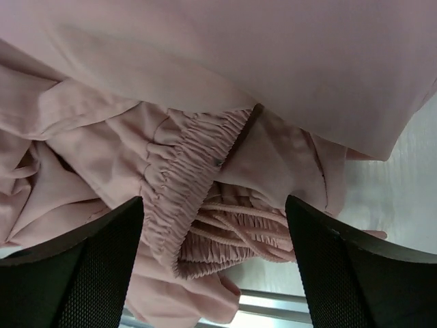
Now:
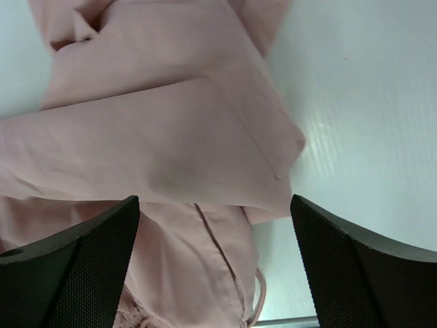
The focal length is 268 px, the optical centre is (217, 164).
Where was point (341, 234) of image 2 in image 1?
on the gripper
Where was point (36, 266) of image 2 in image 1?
on the gripper
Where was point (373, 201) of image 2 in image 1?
out of view
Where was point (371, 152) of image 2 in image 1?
out of view
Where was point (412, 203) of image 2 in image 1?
out of view
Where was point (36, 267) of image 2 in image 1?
on the gripper
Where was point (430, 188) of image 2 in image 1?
out of view
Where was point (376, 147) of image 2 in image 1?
out of view
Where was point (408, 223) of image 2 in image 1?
out of view
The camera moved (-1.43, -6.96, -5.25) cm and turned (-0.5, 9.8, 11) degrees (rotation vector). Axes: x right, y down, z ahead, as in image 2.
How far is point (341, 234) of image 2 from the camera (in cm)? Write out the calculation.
In image 1: it moves with the camera, so can't triangulate
Estimated depth ≈ 9.1 cm
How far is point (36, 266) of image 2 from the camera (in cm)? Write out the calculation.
In image 1: it moves with the camera, so can't triangulate
Estimated depth ≈ 6.6 cm
